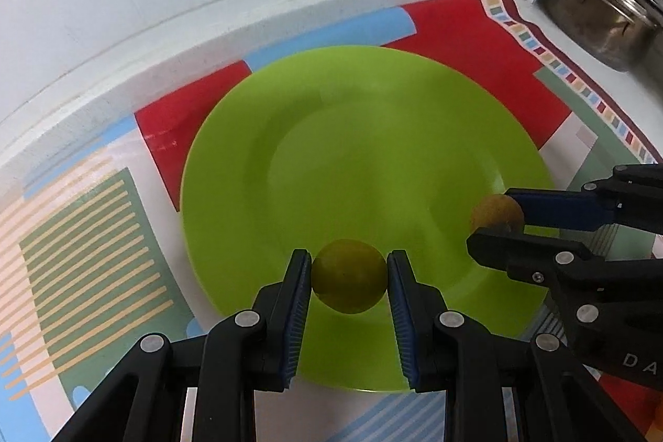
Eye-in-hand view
**Question:** To retreat from the brownish-yellow fruit located at (496, 210), should a gripper at the image's centre head left or right in the picture?
**Answer:** left

**Question:** Suppose the brownish-yellow fruit located at (496, 210) gets carried past the yellow-green round fruit located at (347, 272) to its far side. Would it go right or left across the image?
**Answer:** left

